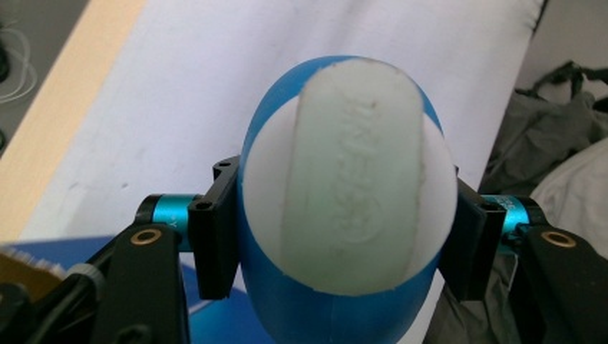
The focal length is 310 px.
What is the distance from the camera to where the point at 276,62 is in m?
0.41

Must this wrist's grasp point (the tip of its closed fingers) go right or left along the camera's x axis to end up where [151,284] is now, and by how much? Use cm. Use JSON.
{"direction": "left", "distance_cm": 3.8}

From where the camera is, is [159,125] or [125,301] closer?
[125,301]

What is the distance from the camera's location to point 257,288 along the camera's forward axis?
86 millimetres

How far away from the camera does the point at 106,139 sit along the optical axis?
1.317 ft

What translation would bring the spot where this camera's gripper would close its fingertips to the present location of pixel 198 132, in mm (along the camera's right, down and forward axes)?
(-146, -58, 288)

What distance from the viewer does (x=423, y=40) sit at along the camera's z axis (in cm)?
41.7

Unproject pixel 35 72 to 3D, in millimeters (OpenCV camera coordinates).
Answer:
(-971, -360, 1115)

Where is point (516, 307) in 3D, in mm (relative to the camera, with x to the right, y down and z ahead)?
(49, 31, 71)

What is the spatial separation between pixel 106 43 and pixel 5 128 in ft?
3.38

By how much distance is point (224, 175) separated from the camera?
0.313ft

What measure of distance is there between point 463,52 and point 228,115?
324 mm

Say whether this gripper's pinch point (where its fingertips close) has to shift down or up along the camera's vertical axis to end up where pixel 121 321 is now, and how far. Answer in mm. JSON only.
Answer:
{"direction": "down", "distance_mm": 17}

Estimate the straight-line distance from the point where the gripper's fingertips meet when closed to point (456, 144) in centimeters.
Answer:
34.3

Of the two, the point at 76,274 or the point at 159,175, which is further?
the point at 159,175

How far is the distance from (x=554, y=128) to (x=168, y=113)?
492 mm

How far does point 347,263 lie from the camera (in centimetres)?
6.4

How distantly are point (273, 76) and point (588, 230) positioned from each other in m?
0.41

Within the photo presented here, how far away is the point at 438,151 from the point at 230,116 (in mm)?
363

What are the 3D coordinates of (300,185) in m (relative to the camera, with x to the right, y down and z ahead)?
(-0.001, 0.003, 0.062)

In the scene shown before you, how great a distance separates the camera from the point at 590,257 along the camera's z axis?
0.210 feet

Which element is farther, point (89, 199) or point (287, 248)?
point (89, 199)

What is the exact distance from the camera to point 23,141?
42.2 cm

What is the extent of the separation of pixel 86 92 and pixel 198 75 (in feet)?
0.54

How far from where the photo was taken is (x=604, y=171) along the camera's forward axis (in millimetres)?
335
